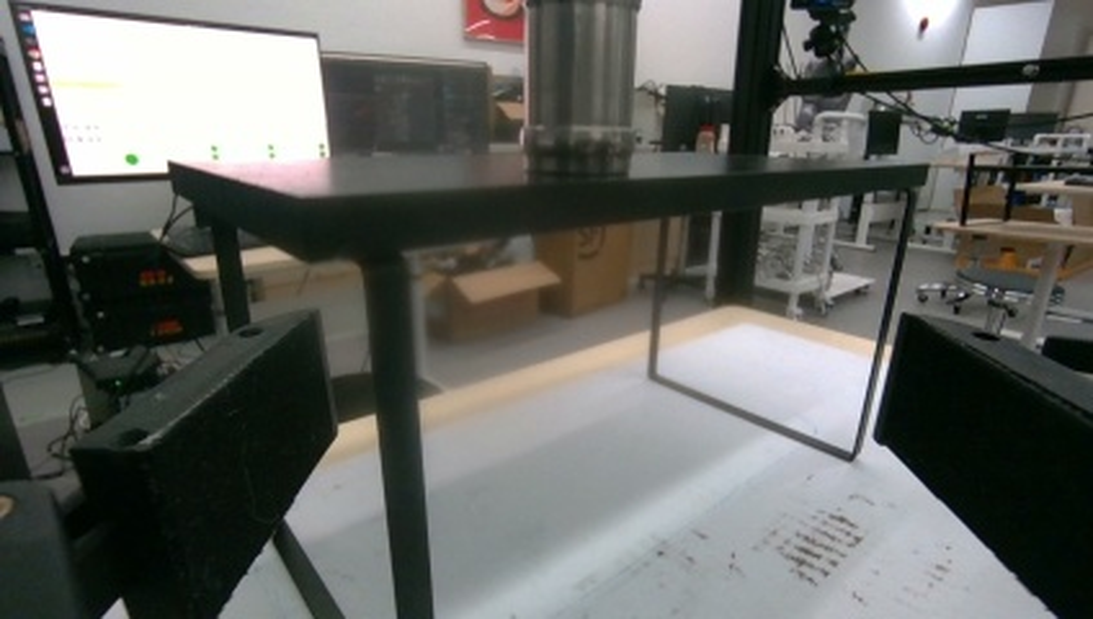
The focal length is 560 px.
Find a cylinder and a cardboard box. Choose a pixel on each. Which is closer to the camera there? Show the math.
Cylinder: at (581, 32), depth ≈ 18.1 cm
Cardboard box: at (480, 303), depth ≈ 241.4 cm
Comparison: 18.1 < 241.4
Closer to the camera: cylinder
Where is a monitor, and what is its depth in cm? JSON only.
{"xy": [161, 88], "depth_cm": 127.7}
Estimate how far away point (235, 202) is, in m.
0.164
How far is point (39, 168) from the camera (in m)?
2.227
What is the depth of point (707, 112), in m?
2.905
